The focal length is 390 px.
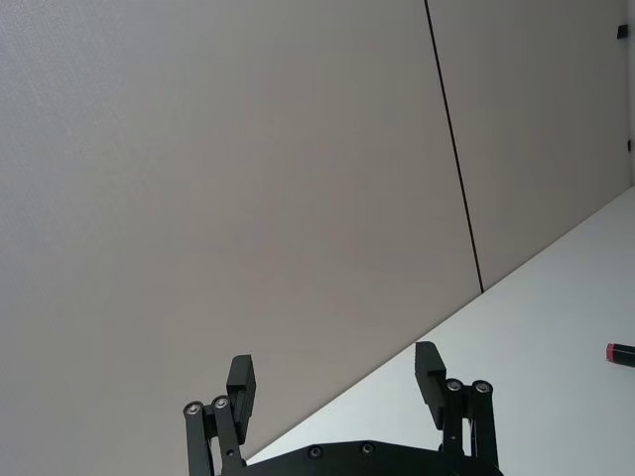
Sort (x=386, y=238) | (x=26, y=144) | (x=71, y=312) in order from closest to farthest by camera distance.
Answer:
(x=26, y=144), (x=71, y=312), (x=386, y=238)

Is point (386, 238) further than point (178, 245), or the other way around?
point (386, 238)

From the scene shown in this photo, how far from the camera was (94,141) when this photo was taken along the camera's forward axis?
0.271 metres

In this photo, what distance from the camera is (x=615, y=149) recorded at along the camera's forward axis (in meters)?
0.647

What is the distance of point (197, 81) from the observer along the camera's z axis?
302 millimetres

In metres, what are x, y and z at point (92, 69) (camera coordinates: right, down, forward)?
(-0.156, -0.112, 0.266)

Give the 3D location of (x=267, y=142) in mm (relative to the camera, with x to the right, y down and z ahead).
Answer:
(-44, -77, 336)

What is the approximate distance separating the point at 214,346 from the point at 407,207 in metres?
0.241

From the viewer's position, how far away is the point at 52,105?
0.843 feet

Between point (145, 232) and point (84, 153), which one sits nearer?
point (84, 153)

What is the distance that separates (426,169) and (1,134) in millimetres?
371

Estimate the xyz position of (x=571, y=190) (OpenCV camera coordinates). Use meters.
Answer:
(0.384, -0.063, 0.591)

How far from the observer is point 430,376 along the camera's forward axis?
0.519ft

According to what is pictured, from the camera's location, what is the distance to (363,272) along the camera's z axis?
40.4cm

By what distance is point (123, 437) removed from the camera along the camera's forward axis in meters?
0.301

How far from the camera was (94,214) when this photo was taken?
0.905ft

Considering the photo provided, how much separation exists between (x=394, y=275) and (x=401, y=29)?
255mm

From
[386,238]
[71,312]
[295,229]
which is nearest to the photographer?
[71,312]

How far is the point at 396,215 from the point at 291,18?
21.5 centimetres

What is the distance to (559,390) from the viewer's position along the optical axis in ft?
1.123

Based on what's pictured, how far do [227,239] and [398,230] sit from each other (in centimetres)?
18.7

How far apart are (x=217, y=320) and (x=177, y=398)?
0.070m

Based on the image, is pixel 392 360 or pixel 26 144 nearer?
pixel 26 144
